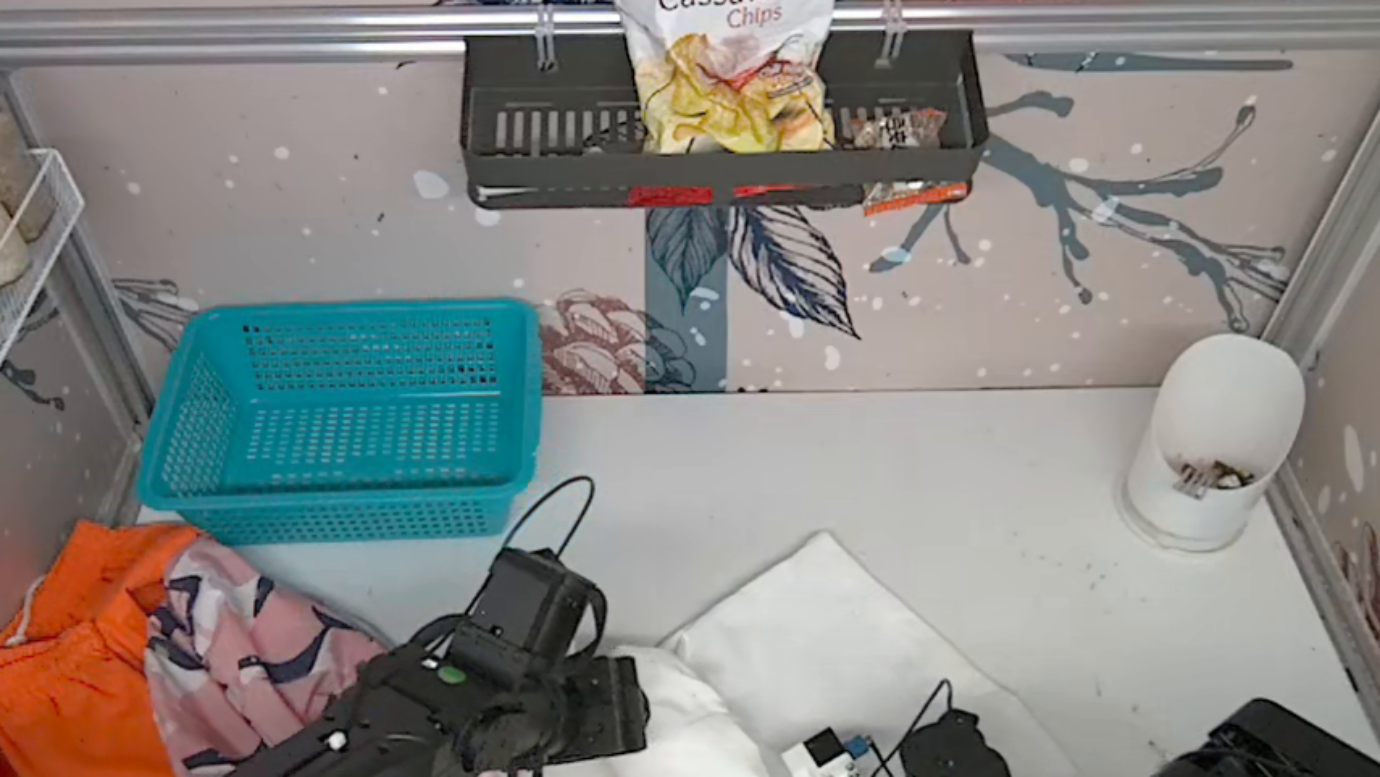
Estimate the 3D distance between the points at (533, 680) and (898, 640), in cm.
41.6
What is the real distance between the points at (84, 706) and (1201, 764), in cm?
83.1
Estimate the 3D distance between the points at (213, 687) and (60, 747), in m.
0.131
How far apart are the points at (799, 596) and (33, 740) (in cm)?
66.1
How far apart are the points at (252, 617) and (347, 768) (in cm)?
46.8
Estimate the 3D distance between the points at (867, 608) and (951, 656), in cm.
8.5
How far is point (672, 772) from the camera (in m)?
0.895
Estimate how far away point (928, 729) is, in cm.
80.3
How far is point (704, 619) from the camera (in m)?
1.044
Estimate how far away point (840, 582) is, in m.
1.079
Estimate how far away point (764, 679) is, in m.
1.023
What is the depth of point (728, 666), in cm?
101.8
